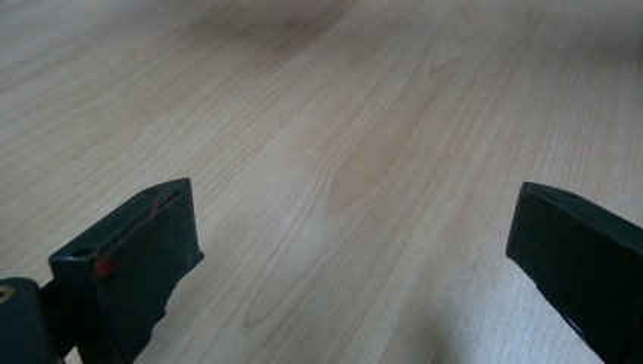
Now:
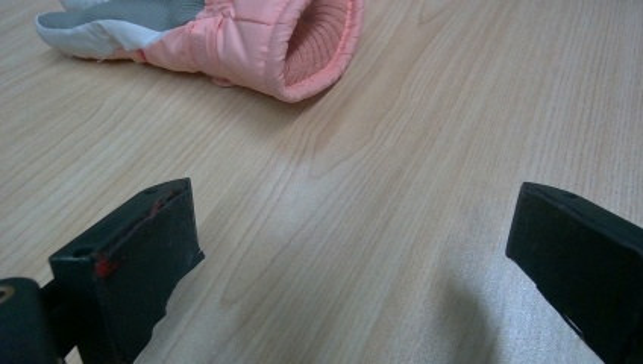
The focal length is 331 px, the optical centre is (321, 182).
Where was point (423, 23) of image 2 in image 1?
[434, 72]
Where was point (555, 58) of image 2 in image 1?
[555, 111]
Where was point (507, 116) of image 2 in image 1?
[509, 163]
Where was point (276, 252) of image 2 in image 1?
[295, 280]
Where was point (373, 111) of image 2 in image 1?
[387, 153]
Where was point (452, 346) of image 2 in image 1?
out of view
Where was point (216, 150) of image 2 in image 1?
[242, 183]
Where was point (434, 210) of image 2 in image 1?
[440, 248]
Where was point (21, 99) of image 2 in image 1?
[68, 126]
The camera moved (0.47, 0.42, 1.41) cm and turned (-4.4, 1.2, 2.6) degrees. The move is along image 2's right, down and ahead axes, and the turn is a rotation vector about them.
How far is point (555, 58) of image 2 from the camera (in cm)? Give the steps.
Same point in image 1: (555, 111)
Lens distortion: small
Without the rotation = (555, 111) rotated by (4.4, -1.2, -2.6) degrees = (545, 75)
Shift in y = 75 - 58 = 17 px
Pixels from centre = 75 - 182 = -107 px
Depth = (focal length * move down - pixels from centre * move ahead) / shift = (331 * 0.42 - (-107) * 1.41) / 17 = (139.02 - (-150.87)) / 17 = 289.89 / 17 = 17.1 cm
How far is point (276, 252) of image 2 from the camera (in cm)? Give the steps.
Same point in image 1: (295, 280)
Lens distortion: small
Without the rotation = (295, 280) rotated by (4.4, -1.2, -2.6) degrees = (292, 254)
Shift in x = 292 - 276 = 16 px
Pixels from centre = 292 - 321 = -29 px
Depth = (focal length * move right - pixels from centre * move ahead) / shift = (331 * 0.47 - (-29) * 1.41) / 16 = (155.57 - (-40.89)) / 16 = 196.46 / 16 = 12.3 cm
